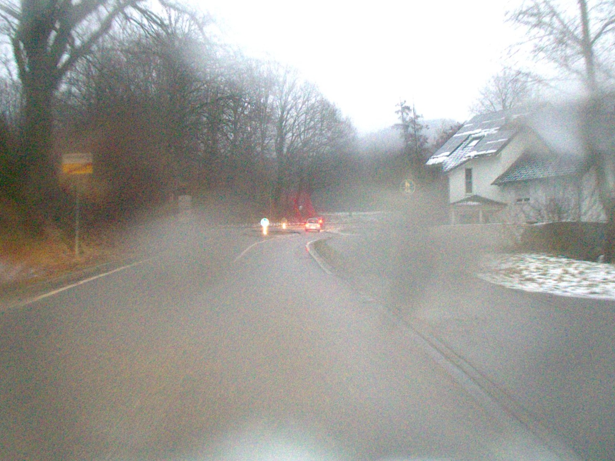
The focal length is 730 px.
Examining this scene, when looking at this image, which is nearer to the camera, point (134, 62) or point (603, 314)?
point (603, 314)

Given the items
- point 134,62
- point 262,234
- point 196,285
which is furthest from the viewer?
point 262,234

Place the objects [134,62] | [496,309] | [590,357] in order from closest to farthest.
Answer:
[590,357]
[496,309]
[134,62]

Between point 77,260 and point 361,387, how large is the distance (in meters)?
14.9

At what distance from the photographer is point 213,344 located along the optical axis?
863cm

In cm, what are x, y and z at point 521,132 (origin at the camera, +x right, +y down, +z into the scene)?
(1763, -771, 6040)

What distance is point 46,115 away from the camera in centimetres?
1767

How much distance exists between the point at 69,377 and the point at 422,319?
587 cm

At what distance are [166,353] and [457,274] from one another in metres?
12.9

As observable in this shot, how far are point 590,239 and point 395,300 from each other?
43.3 feet

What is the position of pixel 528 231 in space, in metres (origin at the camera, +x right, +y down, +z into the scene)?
(7.76, 0.02, 25.83)

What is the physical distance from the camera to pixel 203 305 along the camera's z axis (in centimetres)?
1247

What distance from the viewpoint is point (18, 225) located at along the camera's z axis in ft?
56.3

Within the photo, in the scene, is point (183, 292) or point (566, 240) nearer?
point (183, 292)

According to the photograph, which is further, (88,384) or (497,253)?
(497,253)

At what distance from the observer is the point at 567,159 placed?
29.5 m

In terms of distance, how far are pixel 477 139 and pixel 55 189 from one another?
5003cm

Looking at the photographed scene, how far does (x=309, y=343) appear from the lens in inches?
351

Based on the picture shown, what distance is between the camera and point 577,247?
2531cm

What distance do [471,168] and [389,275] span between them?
4383cm

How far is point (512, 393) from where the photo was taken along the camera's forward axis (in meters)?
6.43

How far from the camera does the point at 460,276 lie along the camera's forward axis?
1871 centimetres

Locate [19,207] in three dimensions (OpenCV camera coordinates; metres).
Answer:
(-7.03, -0.54, 17.47)
